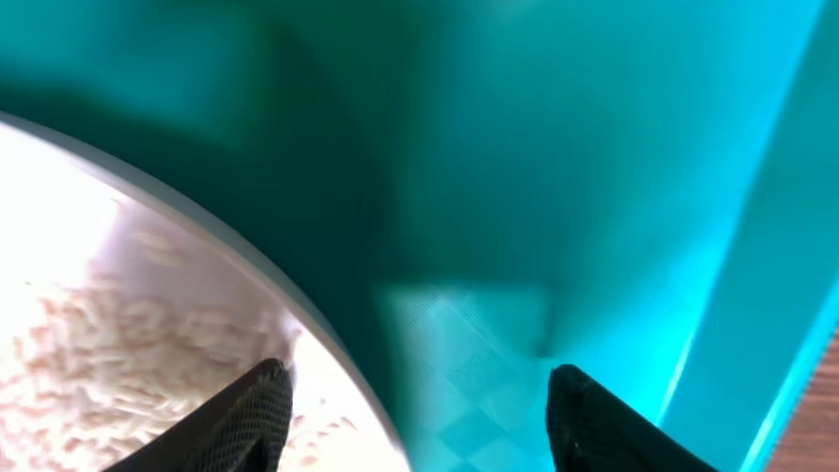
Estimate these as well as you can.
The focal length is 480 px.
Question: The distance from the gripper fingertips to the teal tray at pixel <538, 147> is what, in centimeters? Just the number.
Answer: 5.2

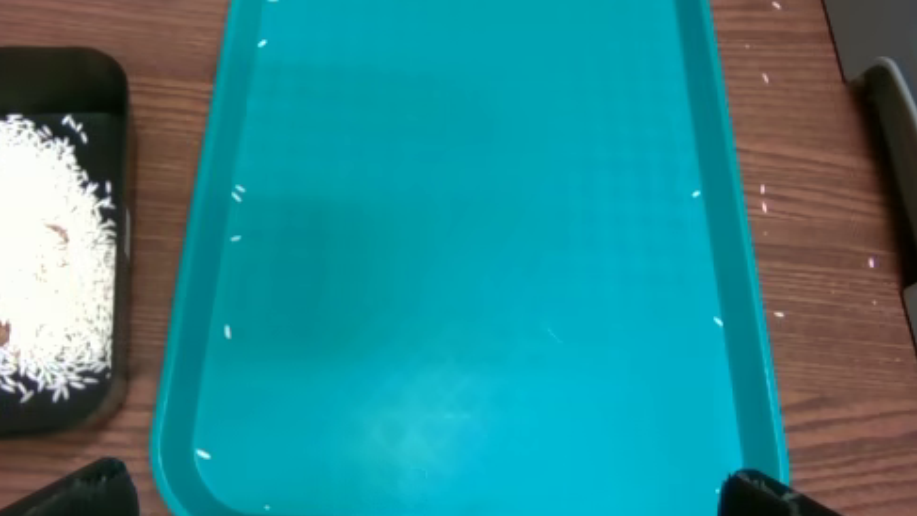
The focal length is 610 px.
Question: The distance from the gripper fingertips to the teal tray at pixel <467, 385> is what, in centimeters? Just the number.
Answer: 21.3

